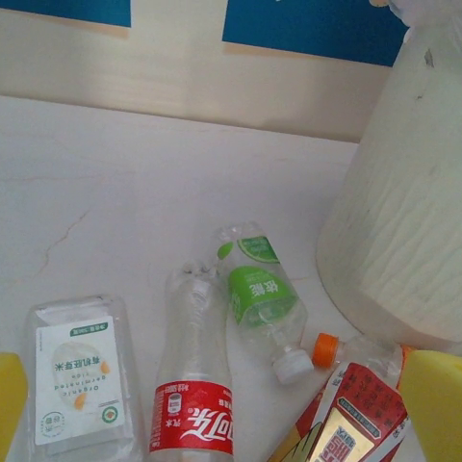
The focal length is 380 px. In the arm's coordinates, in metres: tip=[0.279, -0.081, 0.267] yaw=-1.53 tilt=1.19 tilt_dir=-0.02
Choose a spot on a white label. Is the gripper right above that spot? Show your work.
White label: pixel (79, 398)
Where the gripper would land: below the image
Offset right in the image ≈ -0.067 m
Offset up in the image ≈ 0.056 m
Image right, in the arm's axes = (cos(yaw), sin(yaw)) = (cos(-1.53), sin(-1.53)) = (0.041, -0.999)
Image up, in the arm's axes = (-sin(yaw), cos(yaw)) = (0.999, 0.041)
Move = offset right × image right + offset up × image up = -0.067 × (0.041, -0.999) + 0.056 × (0.999, 0.041) = (0.053, 0.069) m
New position = tip + move = (0.279, -0.081) + (0.053, 0.069) = (0.332, -0.012) m
Distance to move = √(0.053² + 0.069²) = 0.087 m
Lined up (within 0.02 m)? 0.087 ≥ 0.02, so no
